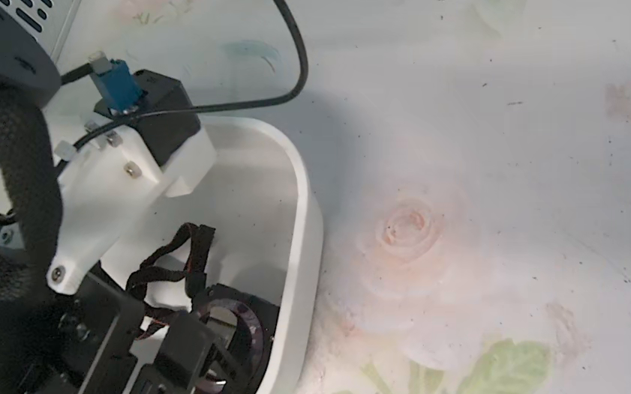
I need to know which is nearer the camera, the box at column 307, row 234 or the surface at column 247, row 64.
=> box at column 307, row 234
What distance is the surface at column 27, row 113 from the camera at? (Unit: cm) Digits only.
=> 12.7
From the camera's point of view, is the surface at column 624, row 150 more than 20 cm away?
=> yes
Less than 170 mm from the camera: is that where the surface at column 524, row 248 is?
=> no
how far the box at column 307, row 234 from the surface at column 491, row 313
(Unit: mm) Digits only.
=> 111
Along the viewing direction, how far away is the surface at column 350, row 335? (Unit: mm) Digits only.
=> 302
